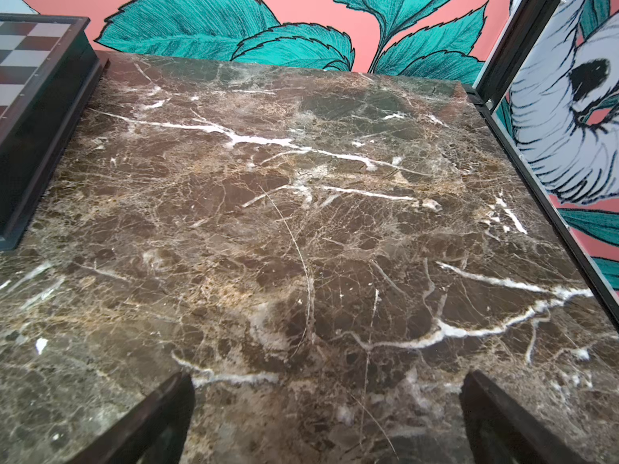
In this image, is the chessboard at [23, 65] less than 24in from the tips of the fingers? (Y/N) Answer: Y
